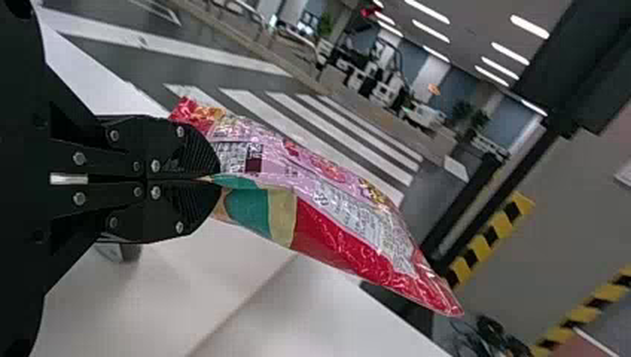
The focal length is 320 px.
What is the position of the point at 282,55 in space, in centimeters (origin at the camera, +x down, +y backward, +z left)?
(-288.3, -765.5, 91.5)

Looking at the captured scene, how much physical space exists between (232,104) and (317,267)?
3055 mm

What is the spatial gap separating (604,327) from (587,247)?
199.3 centimetres

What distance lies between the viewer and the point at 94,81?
56.8 centimetres

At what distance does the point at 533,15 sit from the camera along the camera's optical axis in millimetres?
4629

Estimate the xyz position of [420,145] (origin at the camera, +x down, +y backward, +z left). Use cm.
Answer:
(-64.8, -651.3, -201.1)

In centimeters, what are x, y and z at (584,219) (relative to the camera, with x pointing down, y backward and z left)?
(22.8, -172.2, -141.7)

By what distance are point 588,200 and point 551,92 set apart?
3.045 ft

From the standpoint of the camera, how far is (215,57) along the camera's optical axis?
4596 mm

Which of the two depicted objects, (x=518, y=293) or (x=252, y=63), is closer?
(x=518, y=293)

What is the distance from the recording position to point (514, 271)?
6.238ft

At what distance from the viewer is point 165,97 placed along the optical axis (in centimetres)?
259.1

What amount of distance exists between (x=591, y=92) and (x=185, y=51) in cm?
425.7

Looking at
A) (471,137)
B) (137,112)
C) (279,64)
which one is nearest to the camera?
(137,112)

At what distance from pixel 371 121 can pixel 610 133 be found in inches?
200.31

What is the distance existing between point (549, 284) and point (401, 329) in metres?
1.889

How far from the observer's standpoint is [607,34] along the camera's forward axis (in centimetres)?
103.5

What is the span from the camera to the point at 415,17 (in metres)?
8.668

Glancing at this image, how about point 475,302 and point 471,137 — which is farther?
point 471,137

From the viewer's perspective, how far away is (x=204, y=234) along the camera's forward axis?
381 mm

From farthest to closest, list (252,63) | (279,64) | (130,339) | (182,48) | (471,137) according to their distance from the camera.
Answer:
(471,137) → (279,64) → (252,63) → (182,48) → (130,339)

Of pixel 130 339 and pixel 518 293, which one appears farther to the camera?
pixel 518 293

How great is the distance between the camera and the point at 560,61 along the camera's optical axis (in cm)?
112.2
